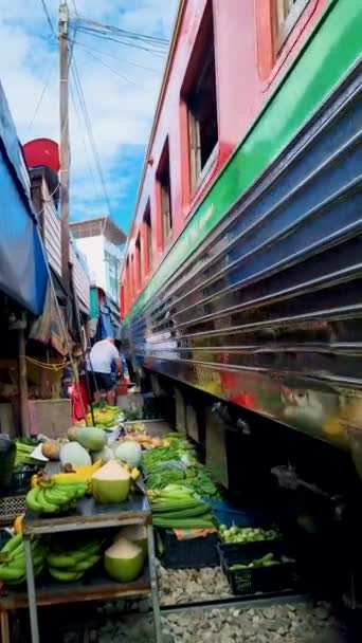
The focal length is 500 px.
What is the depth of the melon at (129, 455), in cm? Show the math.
Edges: (114, 453), (142, 453)
Actual size: about 14.9 cm
Size in the image = 142 - 114 = 28 px
Distance from the camera = focal length * actual size / size in the image = 500 * 14.9 / 28 = 266.1 cm
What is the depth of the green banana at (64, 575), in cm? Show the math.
Edges: (48, 570), (84, 574)
Actual size: about 14.7 cm
Size in the image = sqrt((84 - 48)^2 + (574 - 570)^2) = 36 px
Distance from the camera = focal length * actual size / size in the image = 500 * 14.7 / 36 = 204.2 cm
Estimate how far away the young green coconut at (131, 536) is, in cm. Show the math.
Edges: (114, 539), (147, 539)
Actual size: about 14.5 cm
Size in the image = 147 - 114 = 33 px
Distance from the camera = focal length * actual size / size in the image = 500 * 14.5 / 33 = 219.7 cm
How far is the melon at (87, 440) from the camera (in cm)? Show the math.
Edges: (67, 436), (107, 440)
Actual size: about 21.5 cm
Size in the image = sqrt((107 - 67)^2 + (440 - 436)^2) = 40 px
Distance from the camera = focal length * actual size / size in the image = 500 * 21.5 / 40 = 268.8 cm
